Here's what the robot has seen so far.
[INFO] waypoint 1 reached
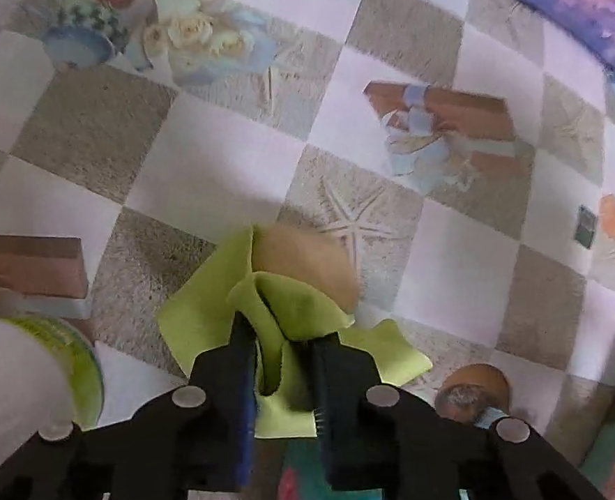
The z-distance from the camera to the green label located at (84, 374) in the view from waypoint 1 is 0.136 meters.
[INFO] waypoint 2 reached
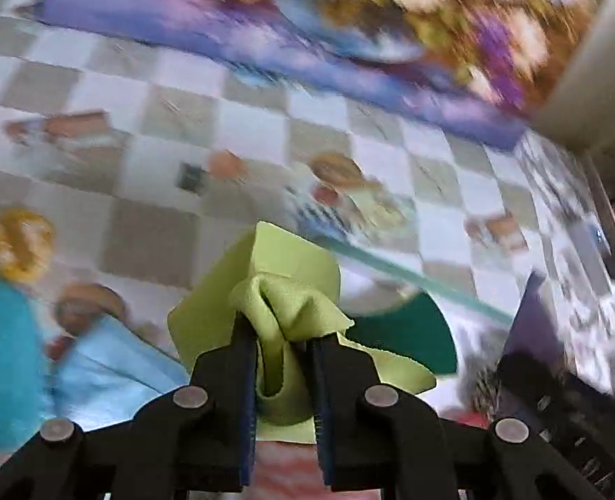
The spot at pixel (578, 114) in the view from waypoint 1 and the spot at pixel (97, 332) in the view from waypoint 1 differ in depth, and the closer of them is the spot at pixel (97, 332) in the view from waypoint 1.
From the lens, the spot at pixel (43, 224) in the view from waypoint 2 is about 0.246 meters away.
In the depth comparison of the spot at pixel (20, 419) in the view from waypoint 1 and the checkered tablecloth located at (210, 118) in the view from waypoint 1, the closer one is the spot at pixel (20, 419) in the view from waypoint 1.
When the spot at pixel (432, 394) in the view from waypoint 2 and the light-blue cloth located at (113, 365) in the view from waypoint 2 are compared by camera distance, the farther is the spot at pixel (432, 394) in the view from waypoint 2.
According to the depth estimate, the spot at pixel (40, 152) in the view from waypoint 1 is 0.170 meters from the camera.
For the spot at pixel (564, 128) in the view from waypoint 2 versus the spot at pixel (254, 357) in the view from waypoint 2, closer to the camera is the spot at pixel (254, 357) in the view from waypoint 2.
